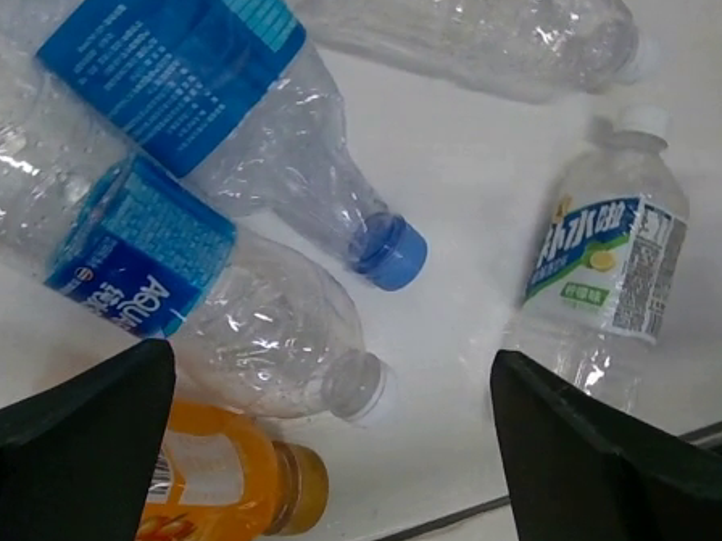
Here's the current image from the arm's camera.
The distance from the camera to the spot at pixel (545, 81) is 36.6 cm.
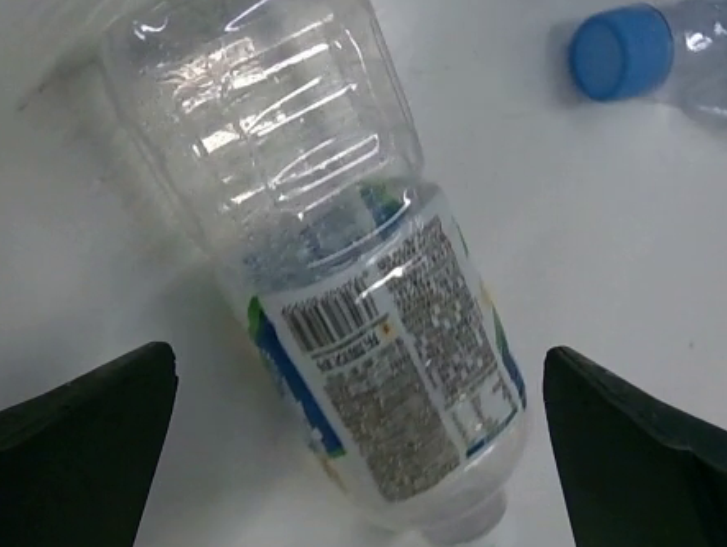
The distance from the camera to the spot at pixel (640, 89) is 23.0 cm.
